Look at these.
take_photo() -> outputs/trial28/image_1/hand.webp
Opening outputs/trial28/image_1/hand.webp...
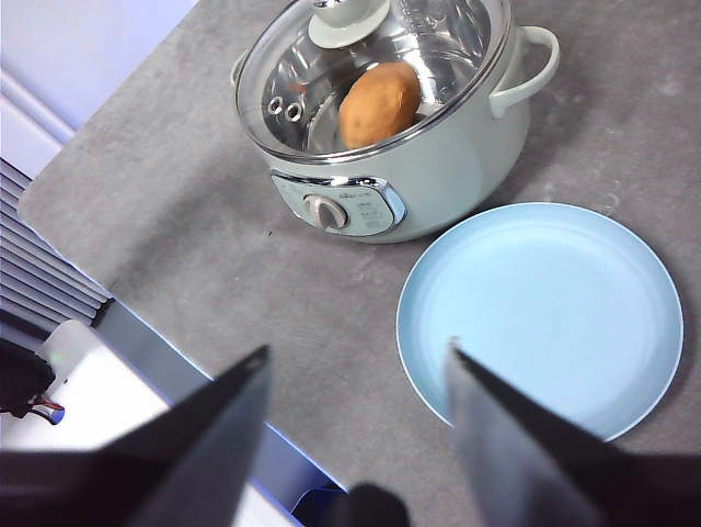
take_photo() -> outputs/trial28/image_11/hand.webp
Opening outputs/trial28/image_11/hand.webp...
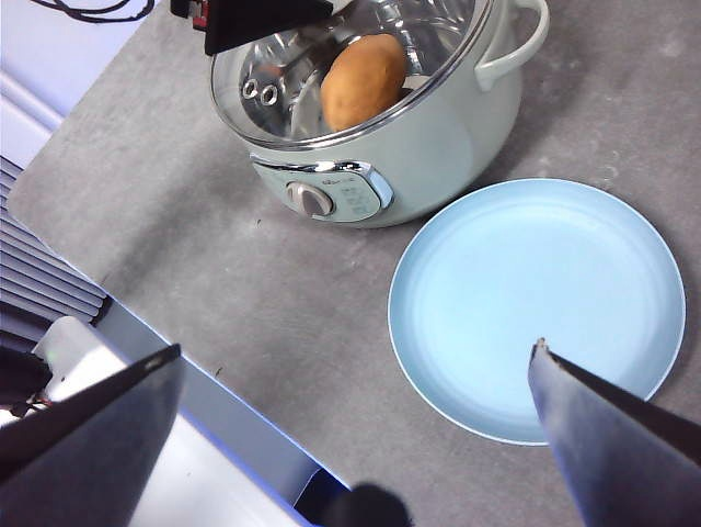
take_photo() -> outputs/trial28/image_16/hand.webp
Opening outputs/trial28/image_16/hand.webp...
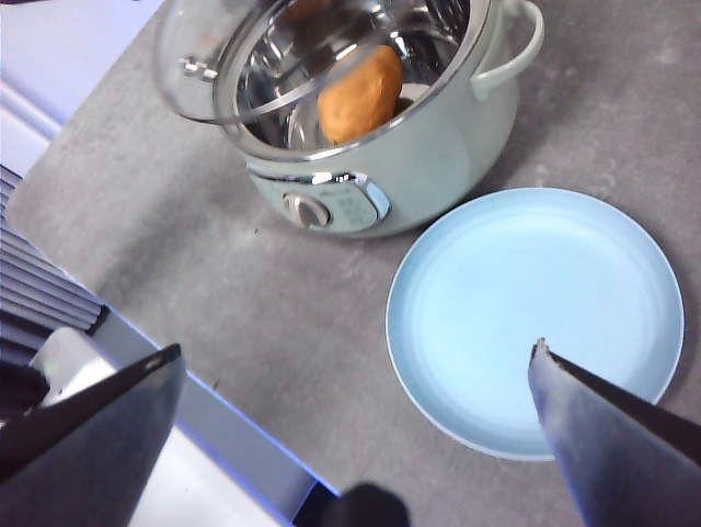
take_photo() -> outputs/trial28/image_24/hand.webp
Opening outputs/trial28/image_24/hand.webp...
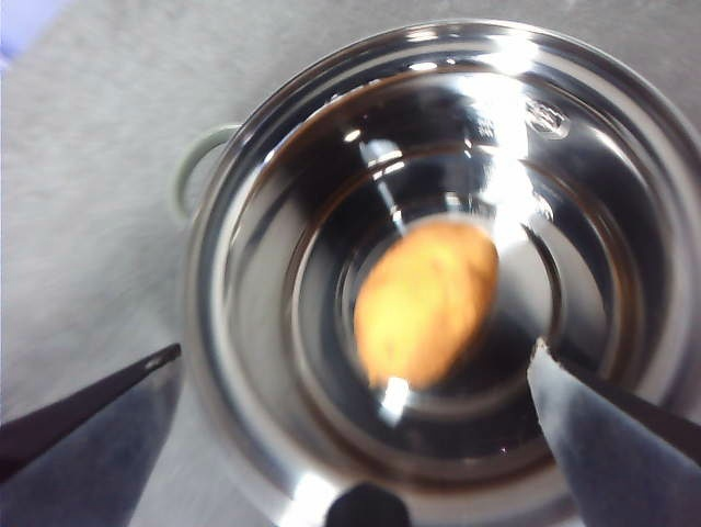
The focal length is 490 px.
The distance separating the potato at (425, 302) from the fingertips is 10.5 centimetres.
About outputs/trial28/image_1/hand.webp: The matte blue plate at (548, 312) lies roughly 28.9 centimetres from the fingertips.
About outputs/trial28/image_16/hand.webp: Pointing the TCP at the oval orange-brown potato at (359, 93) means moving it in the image up.
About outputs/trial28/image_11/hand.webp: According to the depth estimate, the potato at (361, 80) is 40.2 centimetres from the camera.
